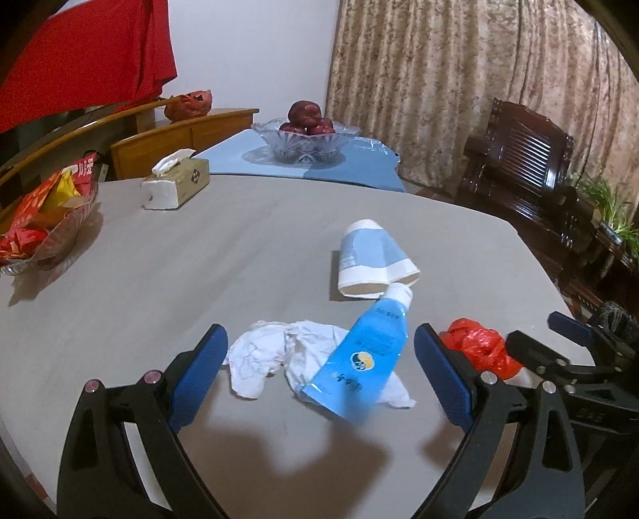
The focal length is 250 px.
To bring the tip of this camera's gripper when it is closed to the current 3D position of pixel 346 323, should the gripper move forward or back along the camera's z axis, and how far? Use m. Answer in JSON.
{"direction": "forward", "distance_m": 0.085}

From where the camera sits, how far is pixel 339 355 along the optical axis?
17.4 centimetres

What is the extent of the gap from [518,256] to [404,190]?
0.262 m

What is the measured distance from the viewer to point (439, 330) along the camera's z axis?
0.213 m

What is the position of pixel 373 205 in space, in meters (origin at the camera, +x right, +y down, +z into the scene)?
(0.088, -0.097, 0.402)

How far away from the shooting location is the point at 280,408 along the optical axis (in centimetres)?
15.0

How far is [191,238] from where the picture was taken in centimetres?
29.4

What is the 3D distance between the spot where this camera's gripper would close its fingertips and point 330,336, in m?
0.067

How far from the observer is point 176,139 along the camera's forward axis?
0.881 metres

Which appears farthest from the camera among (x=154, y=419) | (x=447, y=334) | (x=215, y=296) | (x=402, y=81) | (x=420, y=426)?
(x=402, y=81)

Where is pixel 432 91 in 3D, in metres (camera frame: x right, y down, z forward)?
(0.932, -1.434, 1.531)

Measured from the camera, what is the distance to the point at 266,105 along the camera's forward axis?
1609 millimetres

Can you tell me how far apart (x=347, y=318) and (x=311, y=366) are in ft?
0.219

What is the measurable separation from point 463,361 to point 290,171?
1.611 feet

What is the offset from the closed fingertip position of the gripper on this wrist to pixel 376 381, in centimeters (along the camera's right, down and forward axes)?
(3.9, 5.1, 2.8)

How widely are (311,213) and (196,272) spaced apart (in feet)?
0.620

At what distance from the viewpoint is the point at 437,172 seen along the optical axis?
1893 mm

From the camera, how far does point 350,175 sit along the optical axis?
504 millimetres

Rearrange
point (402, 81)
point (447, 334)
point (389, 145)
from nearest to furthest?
point (447, 334)
point (402, 81)
point (389, 145)

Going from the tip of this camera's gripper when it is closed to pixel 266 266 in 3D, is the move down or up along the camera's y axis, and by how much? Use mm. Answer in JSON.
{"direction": "up", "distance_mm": 30}

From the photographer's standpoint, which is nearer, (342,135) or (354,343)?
(354,343)

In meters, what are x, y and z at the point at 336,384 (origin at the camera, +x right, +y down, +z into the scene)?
(0.010, 0.083, 0.151)

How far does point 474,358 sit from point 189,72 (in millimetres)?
1731

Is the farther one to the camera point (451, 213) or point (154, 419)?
point (451, 213)

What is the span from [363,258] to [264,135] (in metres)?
0.421

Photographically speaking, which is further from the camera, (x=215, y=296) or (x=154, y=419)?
(x=215, y=296)

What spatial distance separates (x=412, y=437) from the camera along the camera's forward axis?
13.5 cm
